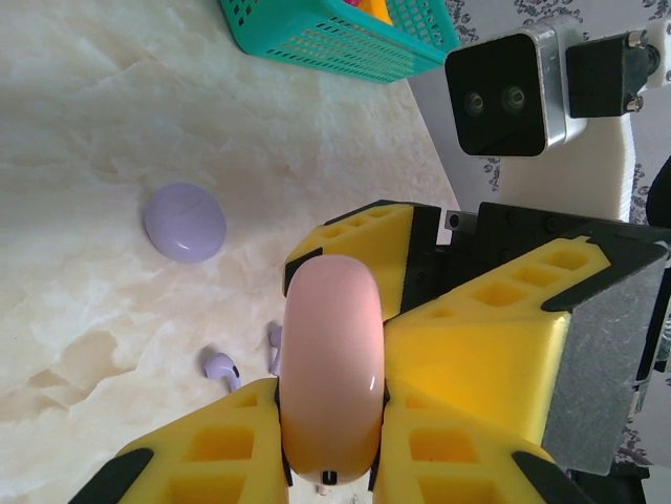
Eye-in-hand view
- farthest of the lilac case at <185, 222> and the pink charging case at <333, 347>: The lilac case.
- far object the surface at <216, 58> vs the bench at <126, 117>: The surface at <216, 58>.
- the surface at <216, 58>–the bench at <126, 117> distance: 4.4 inches.
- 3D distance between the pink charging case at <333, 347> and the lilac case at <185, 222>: 7.4 inches.
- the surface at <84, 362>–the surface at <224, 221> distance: 4.4 inches.
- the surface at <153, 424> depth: 8.3 inches.
